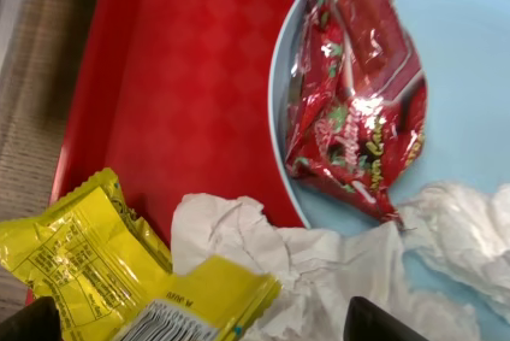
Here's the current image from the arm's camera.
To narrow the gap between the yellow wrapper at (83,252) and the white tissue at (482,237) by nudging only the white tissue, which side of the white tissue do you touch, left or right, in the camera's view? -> right
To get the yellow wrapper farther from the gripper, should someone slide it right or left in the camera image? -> left
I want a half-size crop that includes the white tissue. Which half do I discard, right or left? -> left
